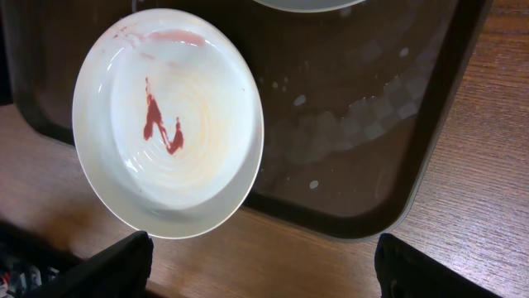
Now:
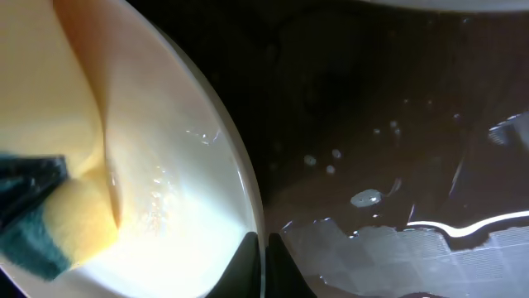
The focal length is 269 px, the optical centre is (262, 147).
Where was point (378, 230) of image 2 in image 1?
[306, 116]
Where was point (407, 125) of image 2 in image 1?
[311, 62]
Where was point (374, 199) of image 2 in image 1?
[303, 100]
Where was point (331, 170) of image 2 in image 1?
[284, 89]
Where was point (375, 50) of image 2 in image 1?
[296, 34]
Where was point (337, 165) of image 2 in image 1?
[286, 86]
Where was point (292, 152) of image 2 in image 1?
[266, 82]
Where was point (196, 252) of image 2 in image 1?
[215, 148]
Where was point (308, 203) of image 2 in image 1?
[275, 109]
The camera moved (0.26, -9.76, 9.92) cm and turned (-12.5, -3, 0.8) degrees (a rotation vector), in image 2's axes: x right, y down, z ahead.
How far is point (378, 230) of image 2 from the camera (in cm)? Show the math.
Match in image 1: (306, 116)
Lens distortion: small
Corrected for the turn = (306, 116) rotated by (12.5, 3, -0.8) degrees = (322, 53)
Shift in y = 53 - 230 = -177 px
Pixels from centre = 53 - 147 = -94 px
Depth = (focal length * move down - pixels from centre * move ahead) / shift = (269 * (-9.76) - (-94) * 9.92) / (-177) = (-2625.44 - (-932.48)) / (-177) = -1692.96 / (-177) = 9.6 cm
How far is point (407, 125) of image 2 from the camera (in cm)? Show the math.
Match in image 1: (311, 62)
Lens distortion: small
Corrected for the turn = (311, 62) rotated by (12.5, 3, -0.8) degrees = (330, -11)
Shift in y = -11 - 125 = -136 px
Pixels from centre = -11 - 147 = -158 px
Depth = (focal length * move down - pixels from centre * move ahead) / shift = (269 * (-9.76) - (-158) * 9.92) / (-136) = (-2625.44 - (-1567.36)) / (-136) = -1058.08 / (-136) = 7.8 cm
